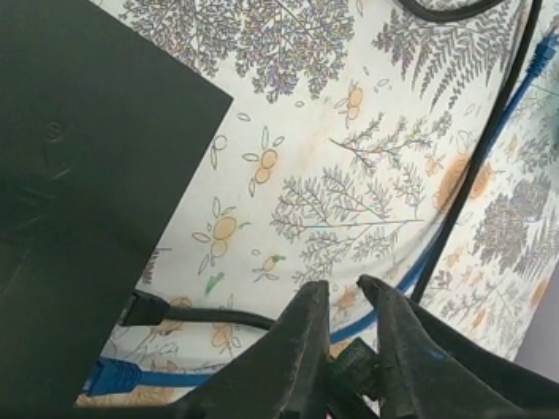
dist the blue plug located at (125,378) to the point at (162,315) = 28 millimeters
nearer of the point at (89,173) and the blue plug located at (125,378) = the point at (89,173)
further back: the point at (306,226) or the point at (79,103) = the point at (306,226)
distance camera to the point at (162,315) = 256 millimeters
